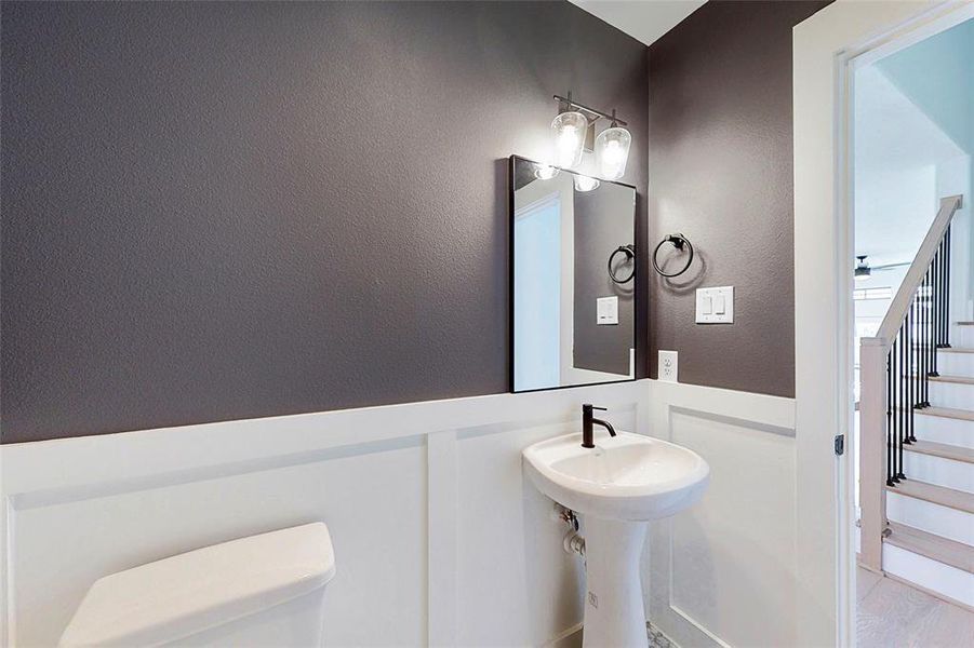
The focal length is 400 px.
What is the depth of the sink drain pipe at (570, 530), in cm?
135.0
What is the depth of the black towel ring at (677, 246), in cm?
152.1
